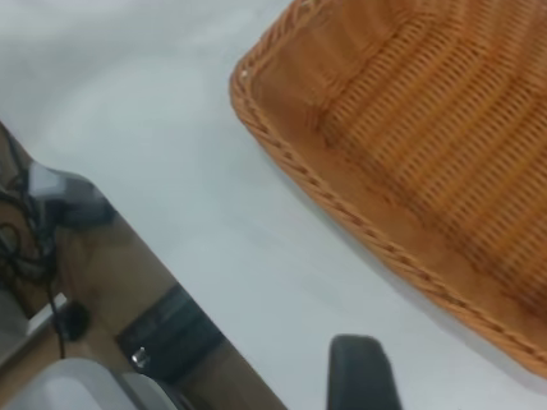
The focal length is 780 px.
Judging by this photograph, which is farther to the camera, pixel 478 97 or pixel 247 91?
pixel 478 97

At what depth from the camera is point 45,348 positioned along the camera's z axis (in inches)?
57.03

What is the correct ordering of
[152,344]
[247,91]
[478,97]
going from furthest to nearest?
[152,344] → [478,97] → [247,91]

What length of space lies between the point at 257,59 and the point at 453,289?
19.6 centimetres

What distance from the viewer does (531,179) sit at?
21.48 inches

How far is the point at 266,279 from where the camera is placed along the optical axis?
22.70 inches

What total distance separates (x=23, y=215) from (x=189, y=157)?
106.0cm

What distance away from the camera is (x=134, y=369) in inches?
54.77

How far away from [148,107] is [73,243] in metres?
0.943

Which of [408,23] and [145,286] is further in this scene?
[145,286]

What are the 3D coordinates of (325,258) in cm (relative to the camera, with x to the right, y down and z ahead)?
(3.8, 3.9, 57.2)

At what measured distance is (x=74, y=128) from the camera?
649 mm

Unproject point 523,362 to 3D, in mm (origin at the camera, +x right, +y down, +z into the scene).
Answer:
(134, 85, 436)

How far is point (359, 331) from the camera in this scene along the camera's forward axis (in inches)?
21.72

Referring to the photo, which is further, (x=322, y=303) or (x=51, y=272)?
(x=51, y=272)

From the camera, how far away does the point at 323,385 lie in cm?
54.7

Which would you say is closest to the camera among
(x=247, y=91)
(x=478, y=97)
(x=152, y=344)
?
(x=247, y=91)

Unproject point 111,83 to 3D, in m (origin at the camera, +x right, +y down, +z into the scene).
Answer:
(-0.138, -0.104, 0.654)

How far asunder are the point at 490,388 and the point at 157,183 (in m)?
0.286

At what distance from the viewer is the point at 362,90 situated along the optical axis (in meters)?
0.589

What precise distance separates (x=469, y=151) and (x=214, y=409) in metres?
0.948

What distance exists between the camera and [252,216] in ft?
1.945

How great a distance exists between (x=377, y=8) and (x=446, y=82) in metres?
0.074
